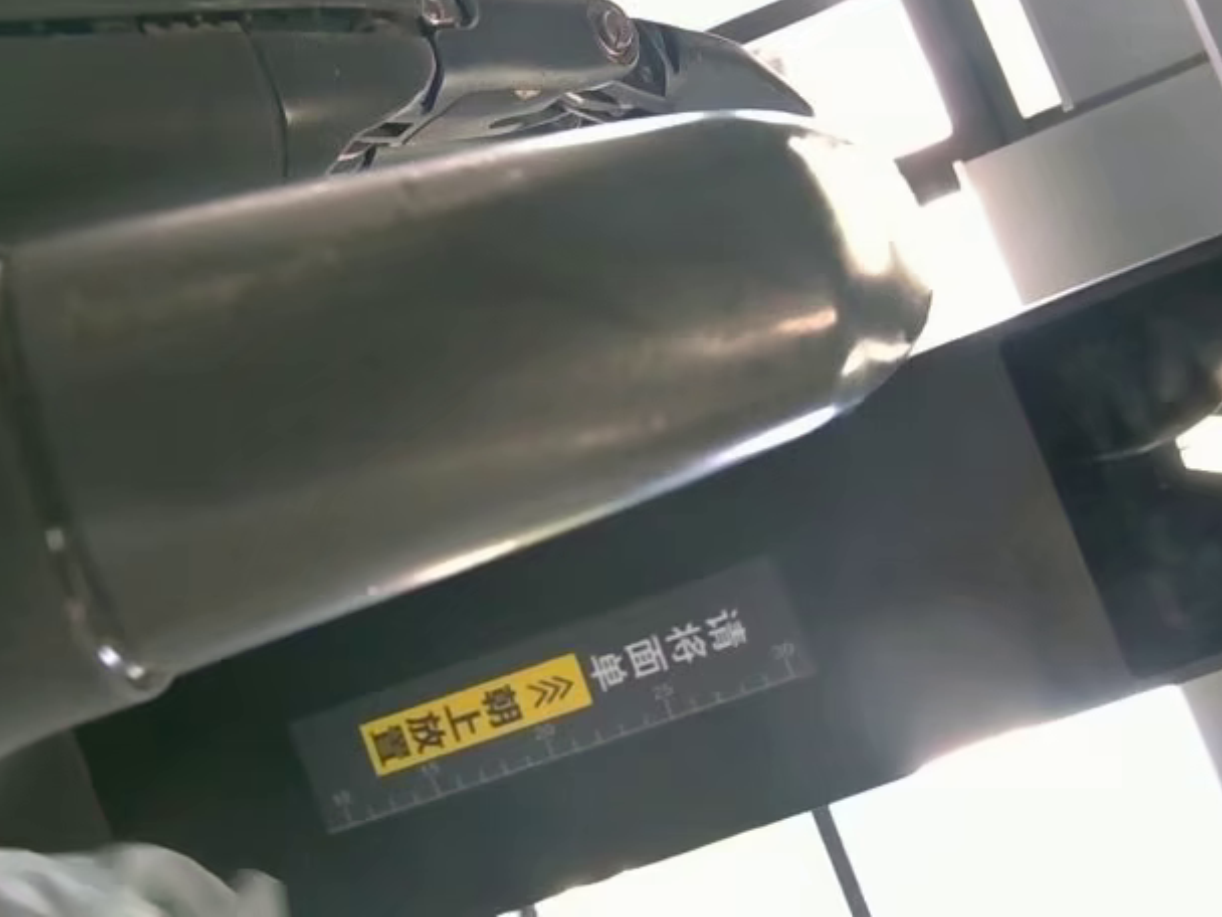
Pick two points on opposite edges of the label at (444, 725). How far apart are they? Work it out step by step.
Actual size ≈ 9.4 cm
Edges: (367, 752), (584, 679)
Apparent size = √((584 − 367)² + (752 − 679)²) = 229 px
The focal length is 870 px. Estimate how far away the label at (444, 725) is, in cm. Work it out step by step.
Depth = focal length × actual size ÷ apparent size = 870 × 9.4 ÷ 229 = 35.7 cm
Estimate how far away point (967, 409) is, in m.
0.317
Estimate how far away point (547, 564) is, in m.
0.340
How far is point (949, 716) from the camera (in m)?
0.317
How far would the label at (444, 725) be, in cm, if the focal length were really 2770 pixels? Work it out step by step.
Depth = focal length × actual size ÷ apparent size = 2770 × 9.4 ÷ 229 = 113.7 cm
